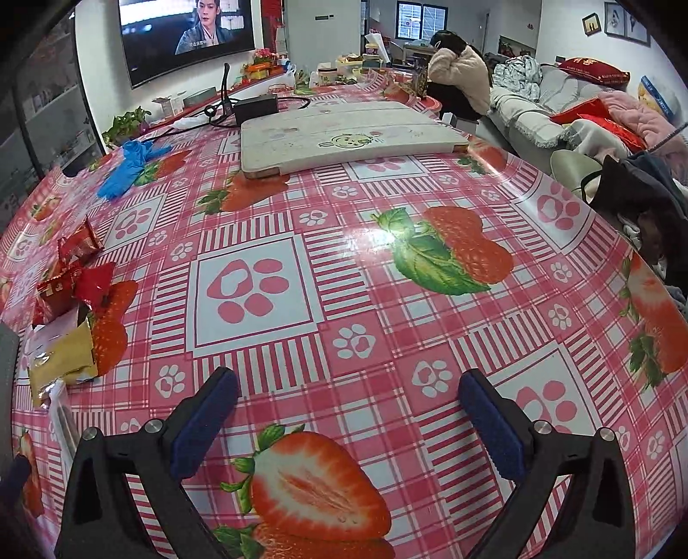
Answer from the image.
Prompt: Distance of the surface at [436, 411] relative to the surface at [227, 411]?
Response: approximately 3.4 inches

Prompt: Depth comparison between the surface at [227, 411] and the surface at [468, 119]: which is farther?
Response: the surface at [468, 119]

Prompt: I'm trying to figure out if the surface at [542, 312] or the surface at [565, 241] is closer to the camera. Which?
Response: the surface at [542, 312]

Prompt: What is the distance between the camera and the surface at [436, 411]?
Response: approximately 4.0 inches

Prompt: what is distance of the surface at [173, 464] to the camera
Response: approximately 2.0 inches

